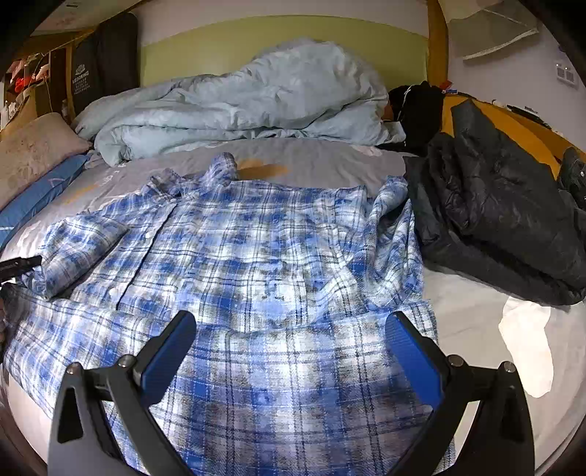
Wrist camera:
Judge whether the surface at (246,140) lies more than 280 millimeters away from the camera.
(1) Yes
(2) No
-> (1)
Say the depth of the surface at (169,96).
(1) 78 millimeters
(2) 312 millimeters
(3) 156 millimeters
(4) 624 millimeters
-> (4)
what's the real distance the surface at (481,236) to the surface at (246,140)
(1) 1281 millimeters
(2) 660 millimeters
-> (2)
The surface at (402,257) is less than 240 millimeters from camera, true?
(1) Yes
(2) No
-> (1)
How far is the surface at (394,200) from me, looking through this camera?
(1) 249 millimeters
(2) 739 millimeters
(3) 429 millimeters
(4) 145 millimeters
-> (1)
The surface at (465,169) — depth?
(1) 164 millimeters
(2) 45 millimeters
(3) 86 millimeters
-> (1)
